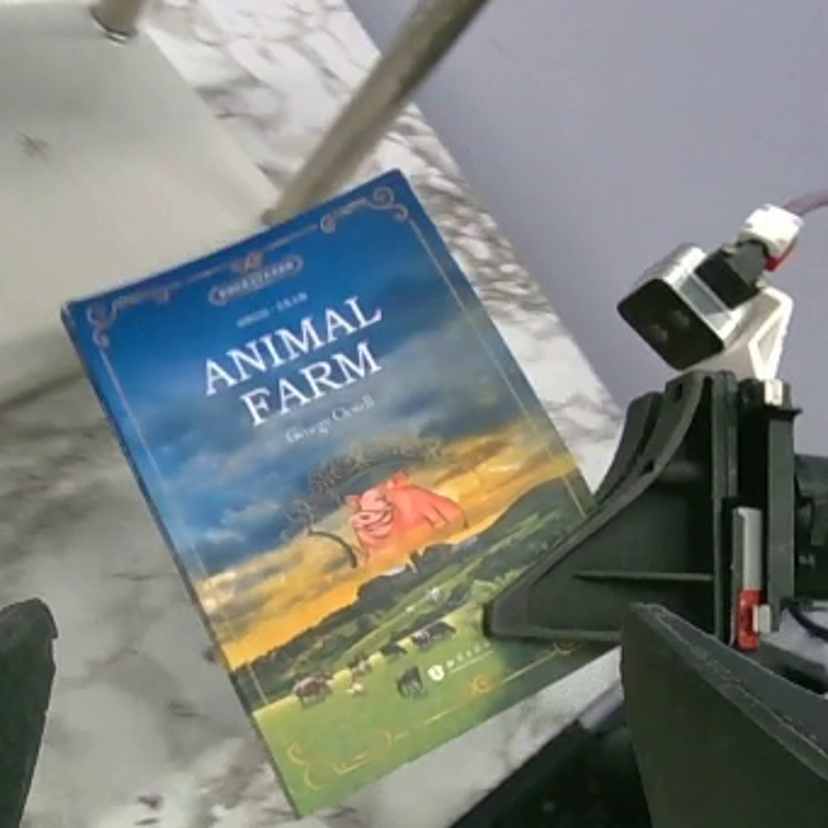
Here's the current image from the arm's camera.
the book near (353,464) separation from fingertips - 0.196 m
